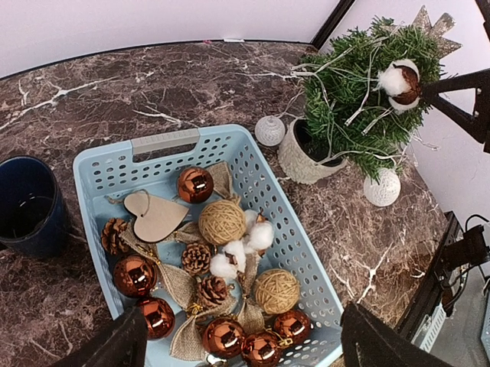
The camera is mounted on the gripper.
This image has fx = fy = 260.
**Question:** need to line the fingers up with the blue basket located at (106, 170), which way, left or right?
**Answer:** Pretty sure it's left.

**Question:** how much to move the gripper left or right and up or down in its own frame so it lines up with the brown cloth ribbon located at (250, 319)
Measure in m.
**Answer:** Go 0.011 m right and 0.175 m down.

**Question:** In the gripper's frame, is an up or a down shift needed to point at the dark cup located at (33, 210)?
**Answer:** In the gripper's own frame, the vertical direction toward the dark cup located at (33, 210) is down.

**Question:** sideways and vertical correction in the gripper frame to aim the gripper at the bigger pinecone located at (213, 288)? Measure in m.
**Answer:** It's 0.030 m left and 0.120 m down in the gripper's frame.

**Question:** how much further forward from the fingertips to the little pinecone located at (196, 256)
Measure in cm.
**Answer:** 15.7 cm ahead.

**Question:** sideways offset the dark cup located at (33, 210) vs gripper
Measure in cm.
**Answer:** Looks like 24.7 cm left.

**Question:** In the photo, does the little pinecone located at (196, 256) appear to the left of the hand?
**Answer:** yes

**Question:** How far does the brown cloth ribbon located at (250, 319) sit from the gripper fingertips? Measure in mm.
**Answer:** Approximately 219 mm.

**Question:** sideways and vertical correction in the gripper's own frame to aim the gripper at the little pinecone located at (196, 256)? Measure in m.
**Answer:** To line the gripper up with the little pinecone located at (196, 256) in its own frame, it should move 0.049 m left and 0.096 m down.

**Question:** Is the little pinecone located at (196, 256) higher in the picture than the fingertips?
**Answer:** Yes.

